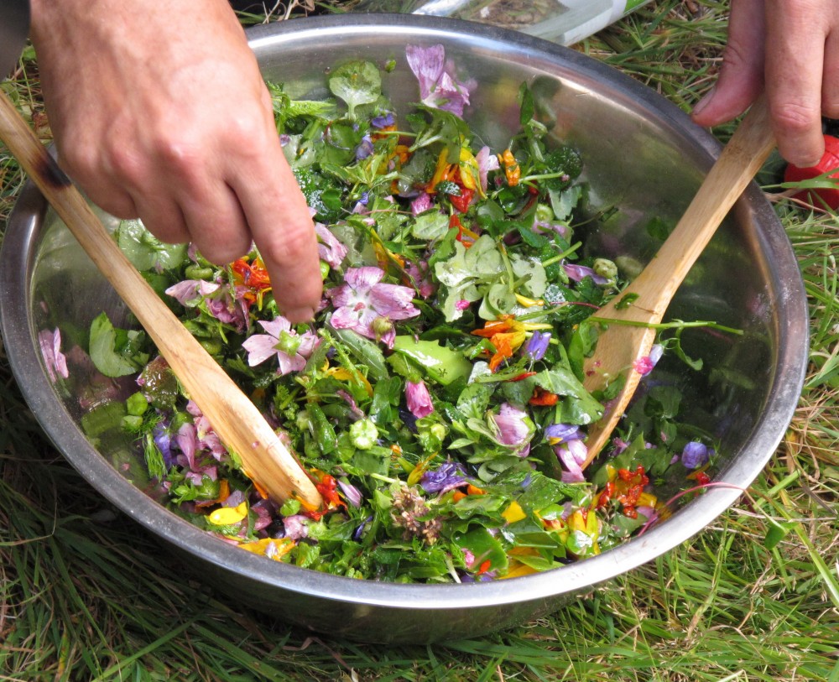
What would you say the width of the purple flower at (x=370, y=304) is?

Approx. 4.5 centimetres

